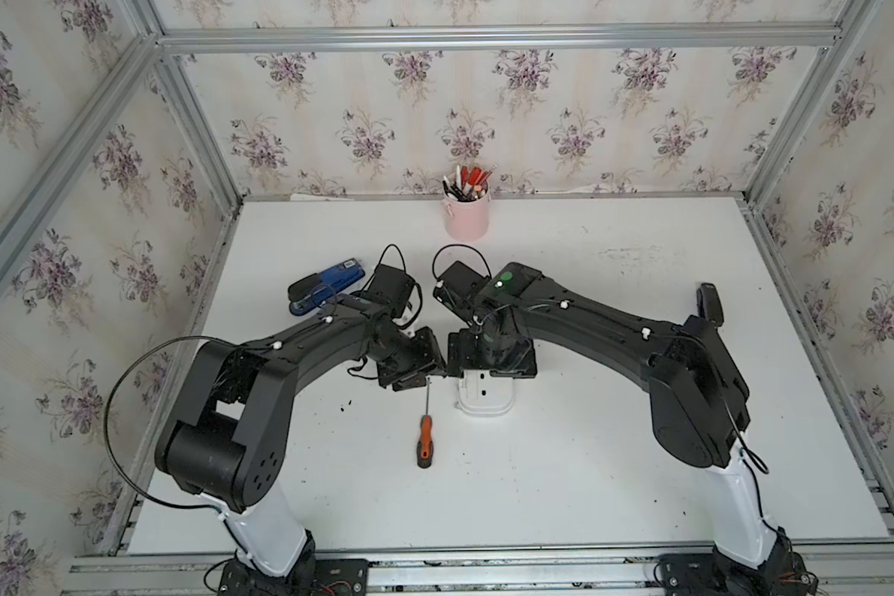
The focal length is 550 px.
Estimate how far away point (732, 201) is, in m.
1.25
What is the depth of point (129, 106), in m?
0.86
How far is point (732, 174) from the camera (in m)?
1.24
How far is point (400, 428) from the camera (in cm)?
89.4
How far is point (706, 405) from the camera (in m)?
0.52
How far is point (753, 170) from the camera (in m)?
1.23
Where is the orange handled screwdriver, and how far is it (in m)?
(425, 447), 0.853 m
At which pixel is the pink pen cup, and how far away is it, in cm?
(469, 221), 114.8 cm
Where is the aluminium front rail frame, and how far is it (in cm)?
(880, 588), 76.1 cm
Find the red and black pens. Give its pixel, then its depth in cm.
(469, 186), 111.1 cm
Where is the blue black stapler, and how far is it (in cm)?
(307, 288), 101.8 cm
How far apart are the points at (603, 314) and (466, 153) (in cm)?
67.9
